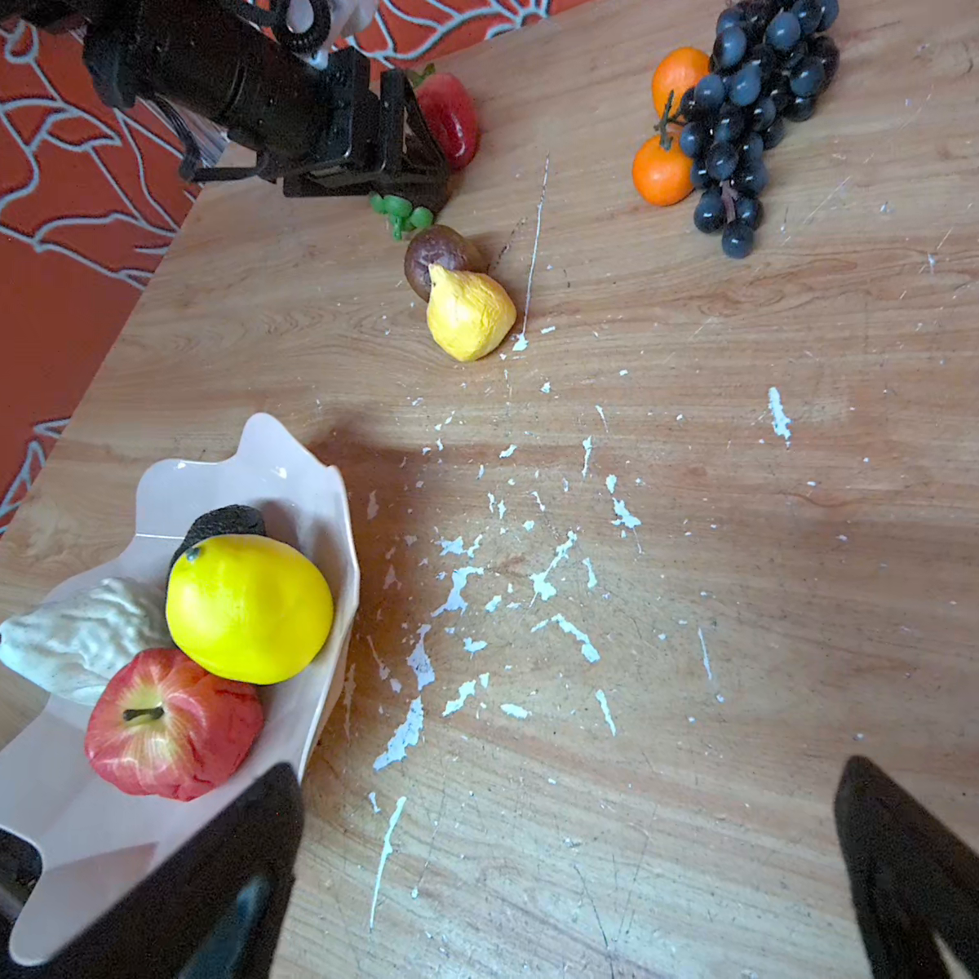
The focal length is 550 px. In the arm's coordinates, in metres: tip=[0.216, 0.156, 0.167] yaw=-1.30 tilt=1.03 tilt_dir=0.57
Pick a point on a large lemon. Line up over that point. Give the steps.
Large lemon: at (249, 603)
Spot straight below the gripper: (737, 783)
Offset right in the image ≈ -0.204 m
Offset up in the image ≈ 0.074 m
Image right, in the arm's axes = (cos(yaw), sin(yaw)) = (cos(-1.30), sin(-1.30)) = (0.267, -0.964)
Image up, in the arm's axes = (-sin(yaw), cos(yaw)) = (0.964, 0.267)
Move = offset right × image right + offset up × image up = -0.204 × (0.267, -0.964) + 0.074 × (0.964, 0.267) = (0.017, 0.216) m
Goal = tip + move = (0.216, 0.156) + (0.017, 0.216) = (0.233, 0.372) m
Length of the move = √(0.017² + 0.216²) = 0.217 m
Lined up before the move (within 0.02 m)? 0.217 ≥ 0.02, so no
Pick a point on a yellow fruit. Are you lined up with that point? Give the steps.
Yellow fruit: at (471, 314)
Spot straight below the gripper: (737, 783)
Offset right in the image ≈ -0.117 m
Offset up in the image ≈ 0.242 m
Image right, in the arm's axes = (cos(yaw), sin(yaw)) = (cos(-1.30), sin(-1.30)) = (0.267, -0.964)
Image up, in the arm's axes = (-sin(yaw), cos(yaw)) = (0.964, 0.267)
Move = offset right × image right + offset up × image up = -0.117 × (0.267, -0.964) + 0.242 × (0.964, 0.267) = (0.202, 0.177) m
Goal = tip + move = (0.216, 0.156) + (0.202, 0.177) = (0.418, 0.333) m
Length of the move = √(0.202² + 0.177²) = 0.269 m
Lined up (within 0.02 m)? 0.269 ≥ 0.02, so no
